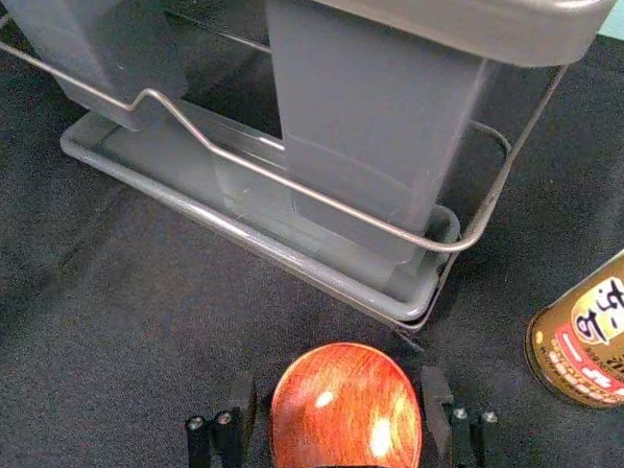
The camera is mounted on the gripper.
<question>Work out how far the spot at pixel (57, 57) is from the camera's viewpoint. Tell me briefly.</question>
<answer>Roughly 7.5 inches.</answer>
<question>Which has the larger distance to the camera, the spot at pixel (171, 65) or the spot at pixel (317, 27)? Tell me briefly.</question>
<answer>The spot at pixel (171, 65), by depth.</answer>
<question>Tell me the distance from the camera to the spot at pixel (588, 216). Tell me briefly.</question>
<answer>It's 9.2 inches away.</answer>
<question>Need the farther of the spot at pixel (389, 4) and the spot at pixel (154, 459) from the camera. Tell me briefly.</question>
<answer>The spot at pixel (154, 459) is more distant.</answer>
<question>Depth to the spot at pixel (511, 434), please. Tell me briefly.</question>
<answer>It's roughly 7.1 inches from the lens.</answer>
